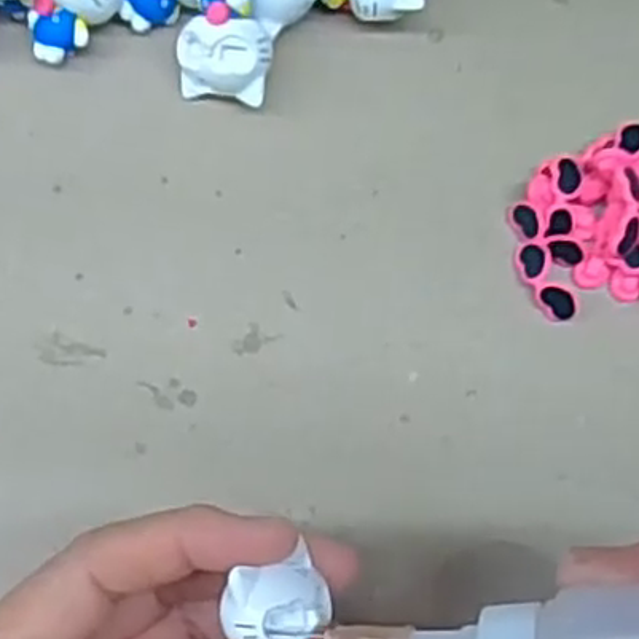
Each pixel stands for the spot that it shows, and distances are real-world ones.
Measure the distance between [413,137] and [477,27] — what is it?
4.0 centimetres

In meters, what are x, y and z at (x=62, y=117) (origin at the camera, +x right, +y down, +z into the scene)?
(-0.073, -0.056, 0.300)

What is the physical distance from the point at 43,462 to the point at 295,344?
0.075 meters

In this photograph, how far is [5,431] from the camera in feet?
0.893

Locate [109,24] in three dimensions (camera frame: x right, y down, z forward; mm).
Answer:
(-60, -83, 306)

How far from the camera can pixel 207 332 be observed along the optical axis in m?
0.285

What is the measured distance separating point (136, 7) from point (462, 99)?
9.6 cm

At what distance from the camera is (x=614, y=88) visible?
31.7 centimetres

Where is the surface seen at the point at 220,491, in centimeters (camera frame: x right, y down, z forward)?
(-2.6, 4.6, 27.4)

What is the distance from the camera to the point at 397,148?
305mm

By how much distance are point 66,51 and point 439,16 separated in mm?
108

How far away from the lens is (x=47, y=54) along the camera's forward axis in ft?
0.981

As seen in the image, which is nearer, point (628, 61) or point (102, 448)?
point (102, 448)

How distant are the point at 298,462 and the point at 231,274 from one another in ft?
0.182

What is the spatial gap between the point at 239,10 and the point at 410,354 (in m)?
0.102

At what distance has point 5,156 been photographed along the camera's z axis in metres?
0.295

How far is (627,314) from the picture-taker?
298 millimetres

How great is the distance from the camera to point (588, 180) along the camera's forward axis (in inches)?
11.78

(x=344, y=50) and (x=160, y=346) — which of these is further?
(x=344, y=50)

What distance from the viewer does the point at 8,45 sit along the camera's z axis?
304 mm

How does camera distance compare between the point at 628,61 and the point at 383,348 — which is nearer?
the point at 383,348
